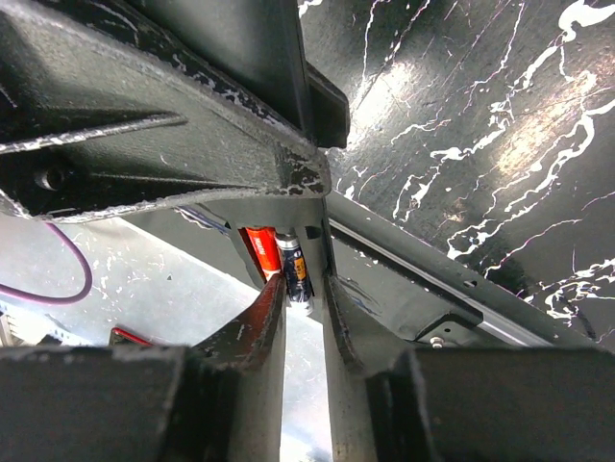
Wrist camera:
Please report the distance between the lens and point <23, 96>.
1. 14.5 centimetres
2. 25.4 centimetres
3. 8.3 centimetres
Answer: 3.
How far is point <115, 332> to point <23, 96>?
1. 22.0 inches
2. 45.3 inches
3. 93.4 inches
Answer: 1.
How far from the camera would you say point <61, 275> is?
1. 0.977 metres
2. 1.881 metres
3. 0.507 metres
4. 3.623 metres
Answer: 3.
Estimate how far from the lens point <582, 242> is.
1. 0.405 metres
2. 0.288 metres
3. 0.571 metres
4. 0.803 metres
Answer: 2.
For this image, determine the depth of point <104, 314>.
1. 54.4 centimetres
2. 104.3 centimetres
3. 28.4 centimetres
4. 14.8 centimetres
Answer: 1.
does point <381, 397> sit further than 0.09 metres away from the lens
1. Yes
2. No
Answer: 2.
